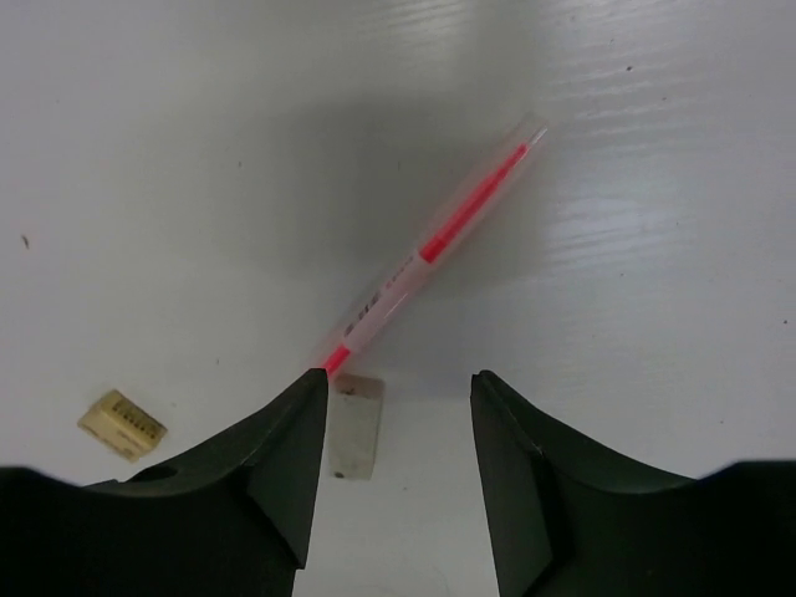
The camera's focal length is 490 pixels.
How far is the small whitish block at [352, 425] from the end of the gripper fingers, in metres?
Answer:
About 0.061 m.
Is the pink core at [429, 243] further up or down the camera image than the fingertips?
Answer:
Up.
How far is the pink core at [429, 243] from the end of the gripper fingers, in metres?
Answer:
About 0.043 m.
